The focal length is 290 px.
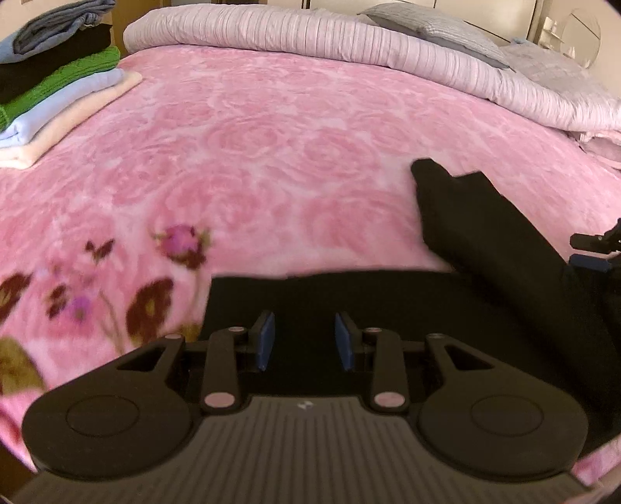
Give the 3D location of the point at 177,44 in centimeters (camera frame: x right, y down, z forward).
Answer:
(-38.4, -61.1, 63.9)

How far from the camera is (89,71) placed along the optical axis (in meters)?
0.303

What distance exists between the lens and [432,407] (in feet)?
0.184

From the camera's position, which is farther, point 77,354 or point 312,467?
point 77,354

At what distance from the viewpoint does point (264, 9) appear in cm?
56.1

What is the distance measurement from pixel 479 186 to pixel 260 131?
0.882ft

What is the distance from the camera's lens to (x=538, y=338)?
167 mm

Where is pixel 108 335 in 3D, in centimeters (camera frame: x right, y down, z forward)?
(-12.2, 5.1, 14.2)

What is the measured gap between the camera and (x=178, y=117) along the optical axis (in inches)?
13.63

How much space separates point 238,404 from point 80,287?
174 millimetres

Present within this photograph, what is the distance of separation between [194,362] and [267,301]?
8.4 cm

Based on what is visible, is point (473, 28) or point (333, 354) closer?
point (333, 354)

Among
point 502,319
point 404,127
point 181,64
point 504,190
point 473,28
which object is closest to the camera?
point 502,319

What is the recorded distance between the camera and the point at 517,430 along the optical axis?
0.042 meters

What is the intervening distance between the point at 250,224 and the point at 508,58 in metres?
1.353

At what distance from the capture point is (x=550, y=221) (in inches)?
11.89

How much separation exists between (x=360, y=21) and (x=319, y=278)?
875mm

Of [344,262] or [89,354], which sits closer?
[89,354]

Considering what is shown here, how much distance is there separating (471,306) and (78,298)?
0.907ft

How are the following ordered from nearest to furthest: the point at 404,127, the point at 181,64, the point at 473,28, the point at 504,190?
1. the point at 504,190
2. the point at 404,127
3. the point at 181,64
4. the point at 473,28

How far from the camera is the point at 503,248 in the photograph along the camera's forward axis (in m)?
0.212

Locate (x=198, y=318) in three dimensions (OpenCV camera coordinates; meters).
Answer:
(-0.065, 0.040, 0.163)

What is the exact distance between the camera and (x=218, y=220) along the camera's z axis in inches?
8.72
